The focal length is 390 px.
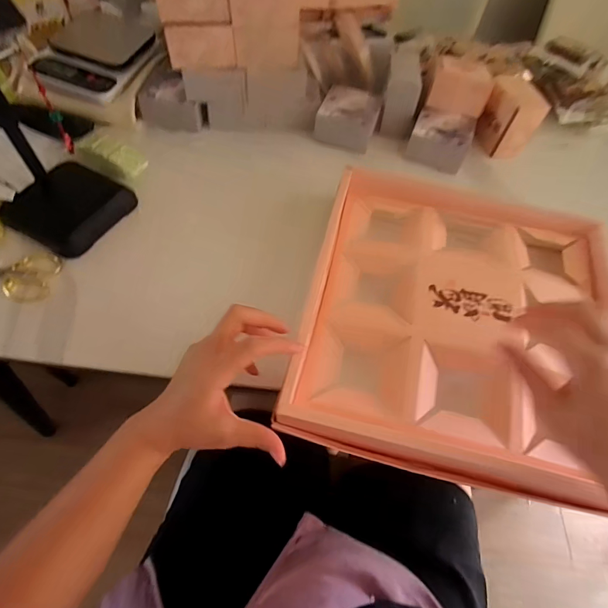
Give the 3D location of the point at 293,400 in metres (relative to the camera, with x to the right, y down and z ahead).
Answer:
(-0.009, 0.089, 0.355)

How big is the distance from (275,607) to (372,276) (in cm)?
34.5

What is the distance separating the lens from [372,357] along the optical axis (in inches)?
14.96

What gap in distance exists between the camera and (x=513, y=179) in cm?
59.0

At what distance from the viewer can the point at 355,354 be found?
15.07 inches

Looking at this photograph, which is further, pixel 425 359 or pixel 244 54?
pixel 244 54

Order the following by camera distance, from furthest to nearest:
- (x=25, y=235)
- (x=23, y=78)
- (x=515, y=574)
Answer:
(x=515, y=574)
(x=23, y=78)
(x=25, y=235)

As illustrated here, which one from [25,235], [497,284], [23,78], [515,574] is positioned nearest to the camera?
[497,284]

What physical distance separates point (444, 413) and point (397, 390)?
0.047 meters

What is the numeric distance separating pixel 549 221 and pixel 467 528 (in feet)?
1.378

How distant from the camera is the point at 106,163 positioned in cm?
50.5

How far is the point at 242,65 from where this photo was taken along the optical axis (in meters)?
0.523

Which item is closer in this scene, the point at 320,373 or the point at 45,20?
the point at 320,373

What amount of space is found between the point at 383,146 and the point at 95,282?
466 mm

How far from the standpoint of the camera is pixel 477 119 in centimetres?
58.4

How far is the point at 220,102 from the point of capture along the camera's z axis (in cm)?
56.3

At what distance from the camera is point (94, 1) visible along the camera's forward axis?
64.4cm

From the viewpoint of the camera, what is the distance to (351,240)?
457 millimetres

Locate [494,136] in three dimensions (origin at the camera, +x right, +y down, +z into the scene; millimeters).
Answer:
(294, -258, 595)

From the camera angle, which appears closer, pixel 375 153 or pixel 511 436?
pixel 511 436

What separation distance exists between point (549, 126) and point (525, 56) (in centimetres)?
13.7

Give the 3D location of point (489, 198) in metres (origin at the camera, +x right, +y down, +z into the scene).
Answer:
(0.268, -0.152, 0.557)

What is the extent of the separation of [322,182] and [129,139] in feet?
0.933
